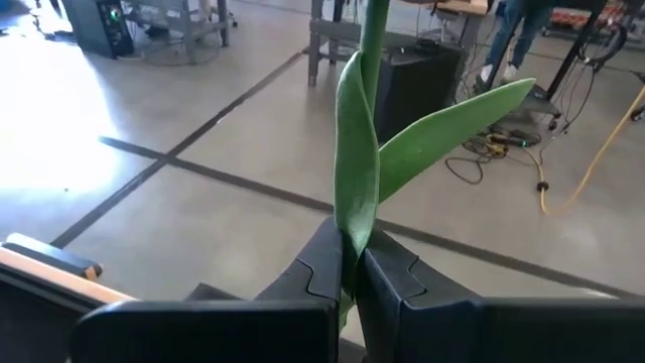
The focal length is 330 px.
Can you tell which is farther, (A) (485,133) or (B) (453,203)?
(A) (485,133)

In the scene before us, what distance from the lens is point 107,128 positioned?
214.3cm

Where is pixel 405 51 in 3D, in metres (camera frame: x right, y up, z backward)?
(0.527, 0.784, -2.023)

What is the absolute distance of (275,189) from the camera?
1.815 meters

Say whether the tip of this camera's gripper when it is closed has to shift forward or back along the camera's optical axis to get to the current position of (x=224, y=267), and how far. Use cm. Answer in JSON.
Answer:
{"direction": "forward", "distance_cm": 130.5}

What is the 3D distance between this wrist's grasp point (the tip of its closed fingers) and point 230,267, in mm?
1417

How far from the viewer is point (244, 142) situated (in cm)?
213.4

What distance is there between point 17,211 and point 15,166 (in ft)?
1.295

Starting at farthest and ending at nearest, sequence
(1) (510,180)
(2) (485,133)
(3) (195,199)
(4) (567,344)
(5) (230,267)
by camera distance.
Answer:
1. (2) (485,133)
2. (1) (510,180)
3. (3) (195,199)
4. (5) (230,267)
5. (4) (567,344)

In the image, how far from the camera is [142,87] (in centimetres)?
260.1

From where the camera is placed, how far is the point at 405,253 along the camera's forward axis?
7.8 centimetres

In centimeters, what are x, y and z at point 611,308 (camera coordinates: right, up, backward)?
(3.2, -1.4, -3.5)

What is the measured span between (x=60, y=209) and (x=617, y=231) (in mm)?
2903

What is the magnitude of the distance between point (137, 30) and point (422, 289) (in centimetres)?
401.6

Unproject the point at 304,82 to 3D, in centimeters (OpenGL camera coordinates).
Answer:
(-13.9, 84.9, -289.4)

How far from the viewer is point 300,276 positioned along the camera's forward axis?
66mm

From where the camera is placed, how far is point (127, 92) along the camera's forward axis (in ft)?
8.284

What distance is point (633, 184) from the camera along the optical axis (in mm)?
2099

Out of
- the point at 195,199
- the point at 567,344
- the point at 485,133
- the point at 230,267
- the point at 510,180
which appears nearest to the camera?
the point at 567,344

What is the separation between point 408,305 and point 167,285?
58.30 inches

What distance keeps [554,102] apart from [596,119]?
1.216ft

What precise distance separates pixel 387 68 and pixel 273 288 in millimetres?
1998

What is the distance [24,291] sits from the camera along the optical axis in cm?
40.6

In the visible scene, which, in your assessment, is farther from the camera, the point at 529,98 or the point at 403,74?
the point at 529,98

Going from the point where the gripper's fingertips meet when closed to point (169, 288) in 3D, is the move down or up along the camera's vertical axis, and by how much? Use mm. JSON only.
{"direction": "down", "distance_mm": 429}

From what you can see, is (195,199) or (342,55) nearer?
(195,199)

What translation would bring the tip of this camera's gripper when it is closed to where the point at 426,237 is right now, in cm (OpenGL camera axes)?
(52.3, -27.8, -153.5)
